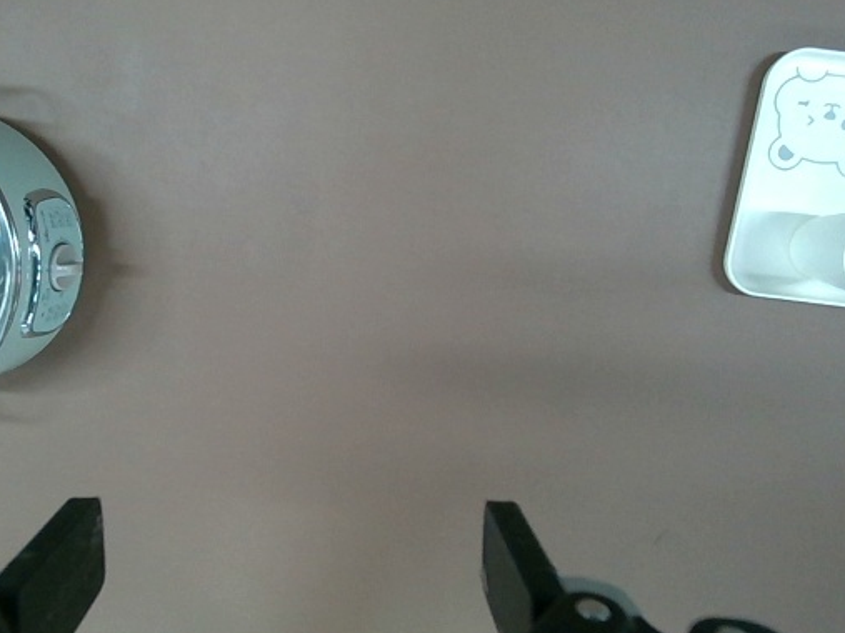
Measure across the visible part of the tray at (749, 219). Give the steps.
True span ≈ 22.3 cm
Edges: (791, 50), (791, 300)
Span in pixels = 300 - 50 = 250 px
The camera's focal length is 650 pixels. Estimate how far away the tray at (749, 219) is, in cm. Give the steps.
Distance from the camera = focal length * true span / span in pixels = 650 * 22.3 / 250 = 58.0 cm
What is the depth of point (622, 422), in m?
0.628
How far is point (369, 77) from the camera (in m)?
0.588
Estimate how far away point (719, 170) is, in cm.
58.8
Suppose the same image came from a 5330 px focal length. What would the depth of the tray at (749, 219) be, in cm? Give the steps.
Distance from the camera = focal length * true span / span in pixels = 5330 * 22.3 / 250 = 475.4 cm
